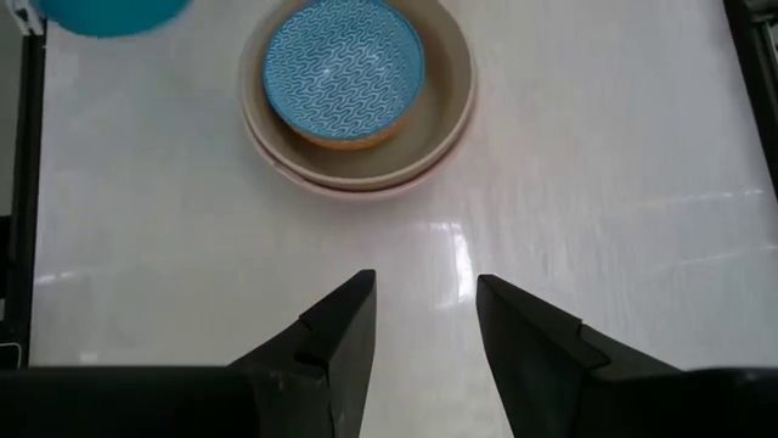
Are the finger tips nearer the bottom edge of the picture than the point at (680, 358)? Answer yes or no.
No.
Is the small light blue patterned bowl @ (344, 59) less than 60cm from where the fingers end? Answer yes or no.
Yes.
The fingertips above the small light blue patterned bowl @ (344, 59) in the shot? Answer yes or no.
No.
